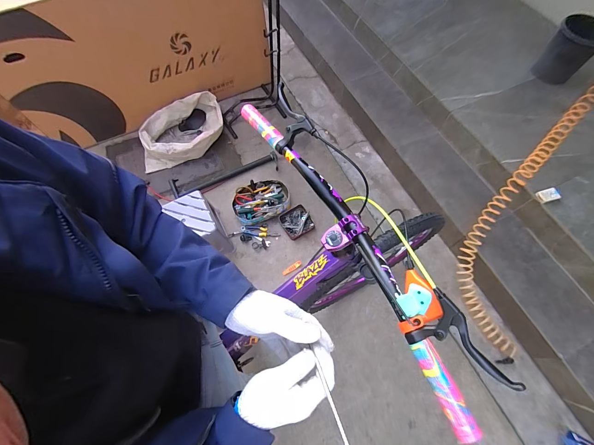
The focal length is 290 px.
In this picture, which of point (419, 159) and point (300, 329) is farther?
point (419, 159)

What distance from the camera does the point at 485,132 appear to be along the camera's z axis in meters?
1.418

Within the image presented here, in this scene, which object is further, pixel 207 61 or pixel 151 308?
pixel 207 61

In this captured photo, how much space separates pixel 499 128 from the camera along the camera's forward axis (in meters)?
1.433

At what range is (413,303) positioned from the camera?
16.83 inches

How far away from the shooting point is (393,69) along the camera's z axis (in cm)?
170.9

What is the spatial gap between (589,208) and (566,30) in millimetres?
896

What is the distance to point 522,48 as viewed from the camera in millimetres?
1577

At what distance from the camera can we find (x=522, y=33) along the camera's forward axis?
1608mm

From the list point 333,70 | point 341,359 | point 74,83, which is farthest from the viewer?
point 333,70

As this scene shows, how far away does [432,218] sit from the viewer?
0.919 metres

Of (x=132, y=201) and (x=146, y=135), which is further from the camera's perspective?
(x=146, y=135)

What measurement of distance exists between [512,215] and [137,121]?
6.906ft

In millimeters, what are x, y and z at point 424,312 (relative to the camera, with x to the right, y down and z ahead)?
(188, 133, 422)

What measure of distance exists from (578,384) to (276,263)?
4.392 ft

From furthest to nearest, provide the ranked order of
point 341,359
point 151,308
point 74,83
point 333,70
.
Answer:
point 333,70 > point 74,83 > point 341,359 > point 151,308

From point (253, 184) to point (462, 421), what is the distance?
1376 millimetres

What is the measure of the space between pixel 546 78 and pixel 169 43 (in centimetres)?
201.9

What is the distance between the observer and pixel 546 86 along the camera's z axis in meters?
1.524

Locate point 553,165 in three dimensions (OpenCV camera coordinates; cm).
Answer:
(118.2, -26.1, 131.7)

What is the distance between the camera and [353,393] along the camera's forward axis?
1.240 m

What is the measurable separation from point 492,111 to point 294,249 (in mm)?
1263

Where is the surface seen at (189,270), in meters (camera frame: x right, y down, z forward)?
(-0.151, 0.067, 0.401)
